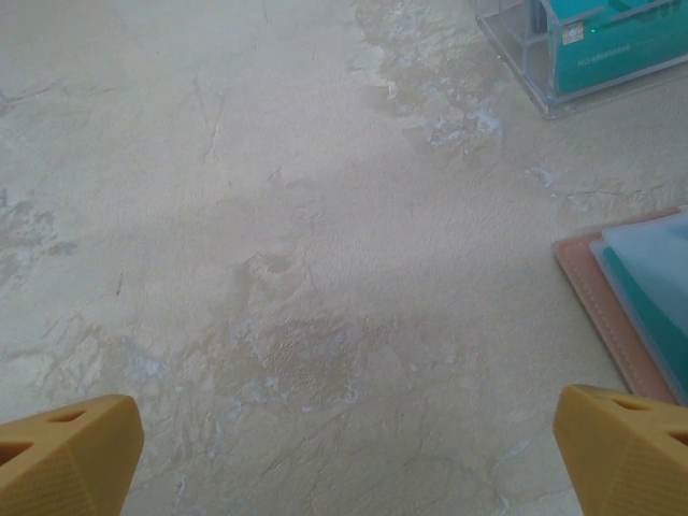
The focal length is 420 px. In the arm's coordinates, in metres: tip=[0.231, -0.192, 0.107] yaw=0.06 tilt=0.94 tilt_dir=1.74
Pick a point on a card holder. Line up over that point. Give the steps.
Card holder: at (590, 291)
Where the gripper would land: (376, 438)
Offset right in the image ≈ 0.098 m
Offset up in the image ≈ 0.058 m
Image right, in the arm's axes = (cos(yaw), sin(yaw)) = (cos(0.06), sin(0.06)) = (0.998, 0.060)
Image up, in the arm's axes = (-sin(yaw), cos(yaw)) = (-0.060, 0.998)
Move = offset right · image right + offset up · image up = 0.098 · (0.998, 0.060) + 0.058 · (-0.060, 0.998) = (0.094, 0.064) m
New position = tip + move = (0.231, -0.192) + (0.094, 0.064) = (0.325, -0.128) m
Length of the move = √(0.094² + 0.064²) = 0.114 m
Lined up before moving (within 0.02 m)? 0.114 ≥ 0.02, so no
